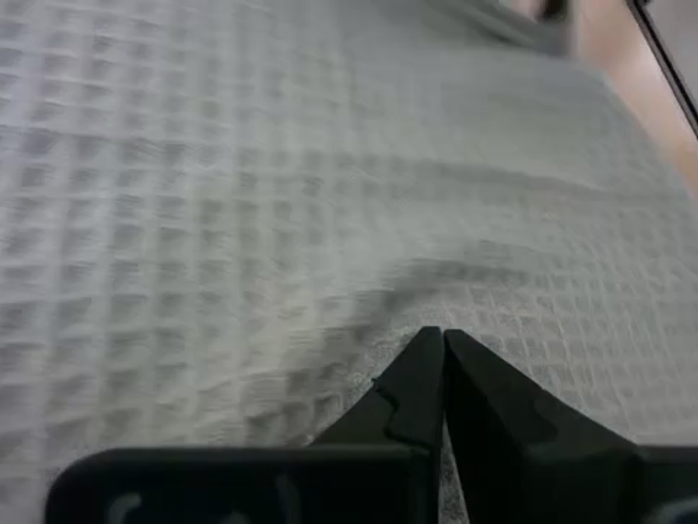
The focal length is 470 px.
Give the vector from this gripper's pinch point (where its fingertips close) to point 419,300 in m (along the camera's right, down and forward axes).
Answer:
(-0.001, -0.009, 0.025)

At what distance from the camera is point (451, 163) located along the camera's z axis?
163 mm

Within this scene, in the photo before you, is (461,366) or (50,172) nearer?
(461,366)

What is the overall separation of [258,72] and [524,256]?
104 millimetres

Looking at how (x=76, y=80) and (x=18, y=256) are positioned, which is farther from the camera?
(x=76, y=80)

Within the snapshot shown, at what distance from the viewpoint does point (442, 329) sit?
0.437 feet

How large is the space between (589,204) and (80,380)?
0.603 ft

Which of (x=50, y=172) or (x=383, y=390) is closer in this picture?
(x=383, y=390)

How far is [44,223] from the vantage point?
106mm

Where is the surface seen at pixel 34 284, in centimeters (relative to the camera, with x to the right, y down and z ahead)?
(-6.2, 0.5, 10.0)

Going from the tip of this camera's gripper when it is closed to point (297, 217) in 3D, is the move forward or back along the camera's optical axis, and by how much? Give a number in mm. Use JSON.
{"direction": "forward", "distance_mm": 22}

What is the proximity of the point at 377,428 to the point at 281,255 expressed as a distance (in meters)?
0.07

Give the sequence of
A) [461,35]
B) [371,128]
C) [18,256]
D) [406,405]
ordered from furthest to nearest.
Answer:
[461,35] → [371,128] → [18,256] → [406,405]

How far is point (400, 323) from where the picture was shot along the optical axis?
0.420 feet

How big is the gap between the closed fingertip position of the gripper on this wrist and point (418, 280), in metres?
0.03

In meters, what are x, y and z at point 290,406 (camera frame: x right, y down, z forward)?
(-0.013, 0.033, 0.108)

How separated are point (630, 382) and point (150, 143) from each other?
167mm

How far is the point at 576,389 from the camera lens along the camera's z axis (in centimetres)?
14.3

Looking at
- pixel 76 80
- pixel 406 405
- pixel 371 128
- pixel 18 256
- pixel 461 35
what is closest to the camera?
pixel 406 405

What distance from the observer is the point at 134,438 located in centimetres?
9.6

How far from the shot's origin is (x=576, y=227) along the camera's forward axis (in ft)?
0.58

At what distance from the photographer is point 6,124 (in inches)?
4.37

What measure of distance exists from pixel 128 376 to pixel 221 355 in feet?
0.06

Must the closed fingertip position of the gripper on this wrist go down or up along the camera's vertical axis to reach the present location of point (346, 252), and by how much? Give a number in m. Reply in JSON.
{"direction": "up", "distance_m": 0.023}

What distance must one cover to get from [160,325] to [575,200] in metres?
0.16

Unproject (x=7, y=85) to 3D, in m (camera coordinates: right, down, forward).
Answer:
(-0.077, -0.040, 0.115)

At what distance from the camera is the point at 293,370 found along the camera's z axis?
4.36 inches
